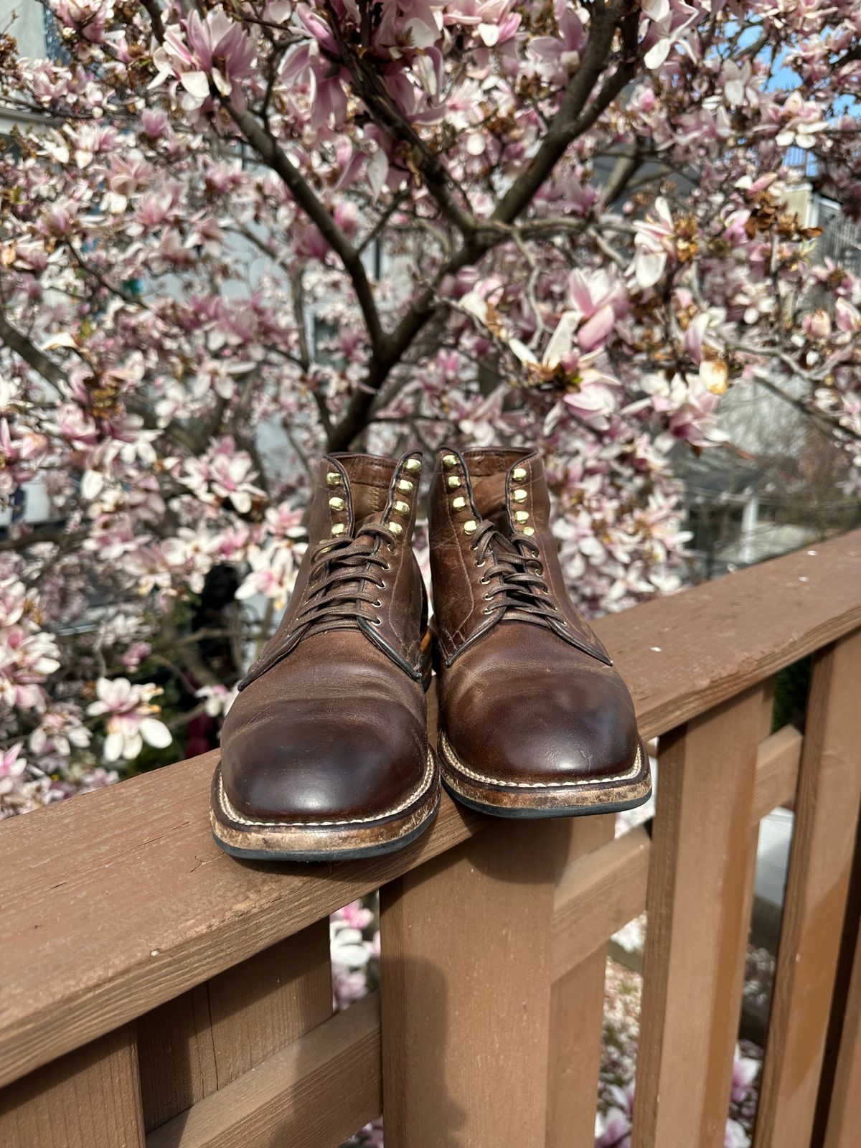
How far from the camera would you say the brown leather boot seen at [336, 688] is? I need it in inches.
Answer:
around 21.3 in
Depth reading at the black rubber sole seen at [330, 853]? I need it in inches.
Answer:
around 18.4 in
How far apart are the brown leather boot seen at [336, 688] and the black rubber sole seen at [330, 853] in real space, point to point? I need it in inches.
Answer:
around 4.0 in
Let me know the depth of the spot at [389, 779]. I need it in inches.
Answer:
around 19.4 in
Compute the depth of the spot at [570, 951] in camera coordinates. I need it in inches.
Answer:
around 26.7 in
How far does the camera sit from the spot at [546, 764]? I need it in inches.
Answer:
around 20.8 in
